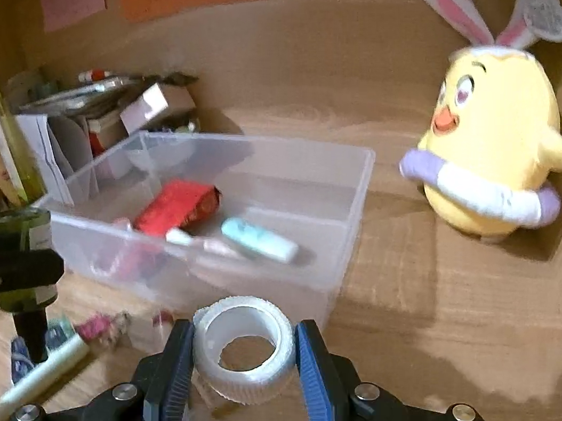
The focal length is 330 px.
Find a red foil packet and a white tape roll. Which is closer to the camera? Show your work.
Red foil packet: pixel (181, 204), depth ~ 31.0 cm
White tape roll: pixel (234, 317), depth ~ 12.6 cm
Compare the depths: 12.6 < 31.0
Answer: white tape roll
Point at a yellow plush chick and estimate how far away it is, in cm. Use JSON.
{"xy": [495, 122], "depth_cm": 18.0}
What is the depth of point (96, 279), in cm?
28.2
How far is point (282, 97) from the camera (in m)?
0.378
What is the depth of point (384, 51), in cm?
29.5
